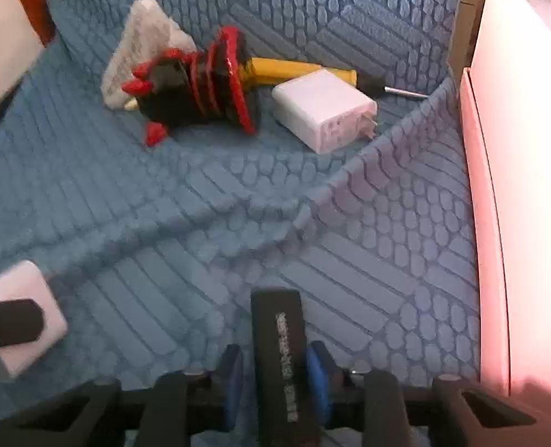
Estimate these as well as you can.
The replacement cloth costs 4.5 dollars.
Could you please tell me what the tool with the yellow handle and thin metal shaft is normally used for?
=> Turning screws
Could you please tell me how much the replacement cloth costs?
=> 4.5 dollars
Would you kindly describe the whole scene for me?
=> Several small items are resting on a wrinkled, blue textured cloth. Towards the back there are a red and black object, a crumpled whitish item, a yellow-handled tool and a small white block-like object, while a slim black object is nearer the camera. A pale pink surface runs along the right side, and dark gripper parts show at the bottom edge.
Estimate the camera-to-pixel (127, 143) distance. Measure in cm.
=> about 31.2 centimeters
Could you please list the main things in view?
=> Blue textured cloth, red and black object, yellow-handled tool, white block-like object, crumpled whitish item, slim black object, pale pink surface, dark gripper parts
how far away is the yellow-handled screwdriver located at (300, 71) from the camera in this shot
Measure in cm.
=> about 29.0 centimeters
